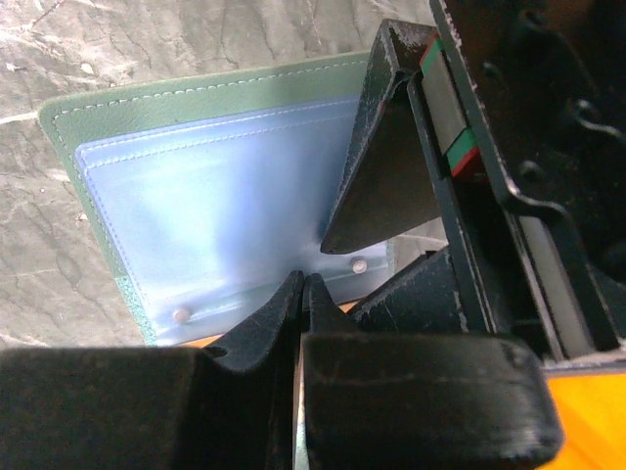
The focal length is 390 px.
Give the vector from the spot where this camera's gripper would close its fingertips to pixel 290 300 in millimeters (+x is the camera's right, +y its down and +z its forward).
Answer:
(-6, 3, -38)

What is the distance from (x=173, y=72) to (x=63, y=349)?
0.098 meters

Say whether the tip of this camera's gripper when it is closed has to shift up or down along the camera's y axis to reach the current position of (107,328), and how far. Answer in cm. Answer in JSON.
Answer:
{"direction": "down", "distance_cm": 1.8}

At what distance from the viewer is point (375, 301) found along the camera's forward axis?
9.6 cm

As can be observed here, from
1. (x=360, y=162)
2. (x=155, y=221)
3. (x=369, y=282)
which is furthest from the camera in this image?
(x=369, y=282)

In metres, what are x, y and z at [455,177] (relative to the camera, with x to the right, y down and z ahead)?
(0.023, -0.009, 0.066)

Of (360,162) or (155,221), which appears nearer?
(360,162)

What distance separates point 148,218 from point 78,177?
23 millimetres

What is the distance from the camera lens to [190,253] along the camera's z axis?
13.4 centimetres

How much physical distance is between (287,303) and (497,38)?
7.9 centimetres

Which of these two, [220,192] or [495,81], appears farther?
[220,192]

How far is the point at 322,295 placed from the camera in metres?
0.115

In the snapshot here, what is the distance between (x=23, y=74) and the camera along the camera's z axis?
0.333 ft

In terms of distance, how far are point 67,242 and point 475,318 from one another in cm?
12.4

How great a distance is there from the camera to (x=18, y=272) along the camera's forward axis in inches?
4.82

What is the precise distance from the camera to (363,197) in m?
0.118

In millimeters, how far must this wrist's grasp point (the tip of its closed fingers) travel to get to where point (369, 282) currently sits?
28

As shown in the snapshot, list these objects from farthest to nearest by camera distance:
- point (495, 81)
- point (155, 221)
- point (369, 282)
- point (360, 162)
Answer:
point (369, 282), point (155, 221), point (360, 162), point (495, 81)

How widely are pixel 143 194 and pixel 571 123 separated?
0.114 metres

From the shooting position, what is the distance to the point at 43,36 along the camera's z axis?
9.9 cm

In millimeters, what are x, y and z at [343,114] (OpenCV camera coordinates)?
(8, -40, 130)

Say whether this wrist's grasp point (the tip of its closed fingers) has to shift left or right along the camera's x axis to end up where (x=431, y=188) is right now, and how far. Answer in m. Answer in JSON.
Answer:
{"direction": "right", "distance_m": 0.037}

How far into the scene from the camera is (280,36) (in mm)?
116

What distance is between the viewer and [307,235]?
0.477 ft

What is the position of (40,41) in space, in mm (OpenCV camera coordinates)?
(-73, -50, 100)

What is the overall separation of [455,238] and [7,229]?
12.9 centimetres

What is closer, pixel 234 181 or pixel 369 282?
pixel 234 181
